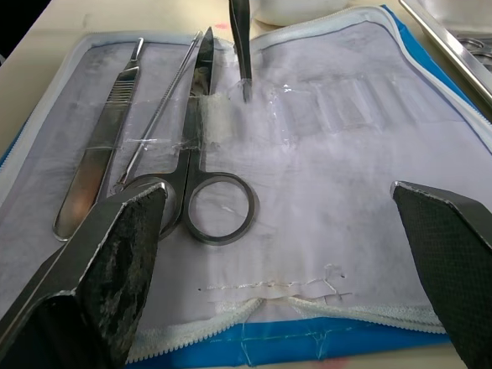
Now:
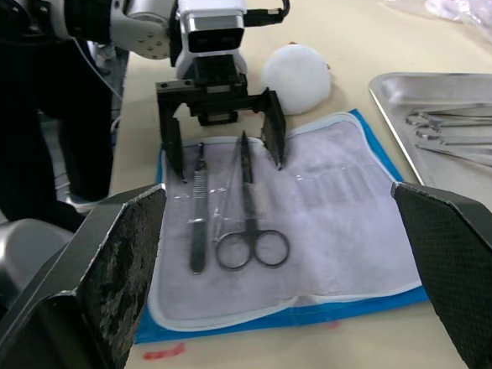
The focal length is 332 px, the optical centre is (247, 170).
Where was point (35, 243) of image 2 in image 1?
out of view
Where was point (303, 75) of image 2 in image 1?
out of view
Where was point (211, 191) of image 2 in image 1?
[136, 103]
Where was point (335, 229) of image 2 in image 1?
[344, 172]
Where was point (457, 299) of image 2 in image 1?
on the gripper
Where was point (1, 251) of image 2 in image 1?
out of view
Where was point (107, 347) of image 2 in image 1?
on the gripper
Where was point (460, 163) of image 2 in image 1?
out of view
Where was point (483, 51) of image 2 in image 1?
out of view
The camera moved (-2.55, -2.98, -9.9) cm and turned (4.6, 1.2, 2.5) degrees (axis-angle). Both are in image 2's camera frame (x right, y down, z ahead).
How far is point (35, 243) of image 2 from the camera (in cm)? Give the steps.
In image 1: out of view, so can't triangulate
Depth ≈ 34.9 cm
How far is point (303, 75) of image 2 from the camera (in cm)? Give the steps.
In image 1: out of view, so can't triangulate
Depth ≈ 31.6 cm
